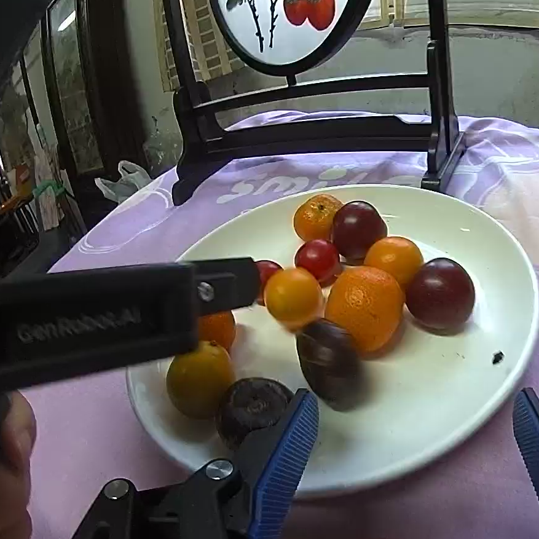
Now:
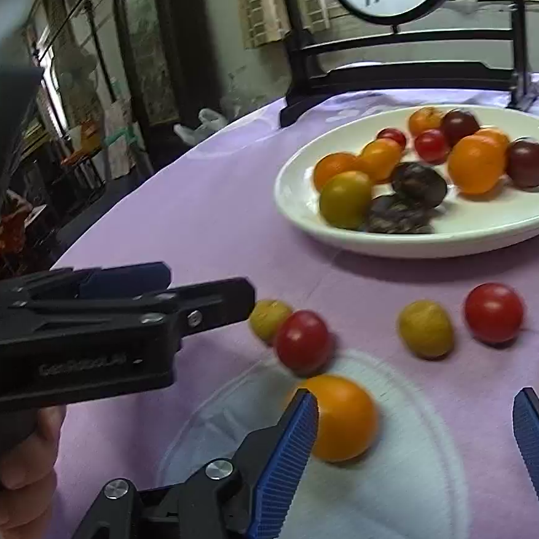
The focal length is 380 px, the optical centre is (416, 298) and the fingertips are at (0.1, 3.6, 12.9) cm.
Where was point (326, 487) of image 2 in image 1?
out of view
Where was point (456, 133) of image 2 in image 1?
[351, 238]
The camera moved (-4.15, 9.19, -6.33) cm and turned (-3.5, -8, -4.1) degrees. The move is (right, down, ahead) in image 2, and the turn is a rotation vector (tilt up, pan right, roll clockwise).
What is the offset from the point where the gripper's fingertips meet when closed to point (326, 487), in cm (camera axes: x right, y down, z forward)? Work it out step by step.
In image 1: out of view, so can't triangulate
Estimated depth ~ 14.5 cm
Right of the camera ~ -3.9 cm
Down from the camera ~ 8.1 cm
From the fingertips = (right, down, depth) - fingertips = (-3.9, 8.1, 14.5) - (0.1, 3.6, 12.9) = (-4.0, 4.5, 1.6) cm
Between the fingers? no
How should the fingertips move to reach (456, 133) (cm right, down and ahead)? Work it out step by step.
In image 1: (351, 238)
Lens distortion: too large to triangulate
Estimated depth ~ 31.7 cm
Right of the camera ~ 3.6 cm
Down from the camera ~ -14.9 cm
From the fingertips = (right, down, depth) - fingertips = (3.6, -14.9, 31.7) - (0.1, 3.6, 12.9) = (3.5, -18.5, 18.8) cm
Between the fingers? no
